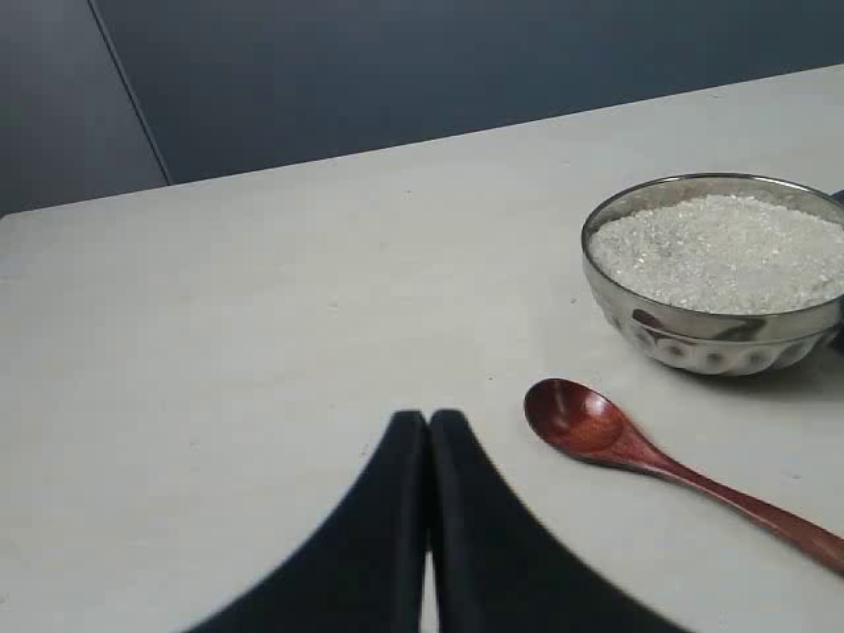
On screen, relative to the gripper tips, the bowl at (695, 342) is higher.
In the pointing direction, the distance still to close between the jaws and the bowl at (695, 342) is 6.8 in.
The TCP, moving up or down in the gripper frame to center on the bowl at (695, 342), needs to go 2.3 in down.
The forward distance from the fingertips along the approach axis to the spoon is 7.5 in.
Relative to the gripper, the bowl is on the right.
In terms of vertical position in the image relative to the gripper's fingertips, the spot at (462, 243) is further up.
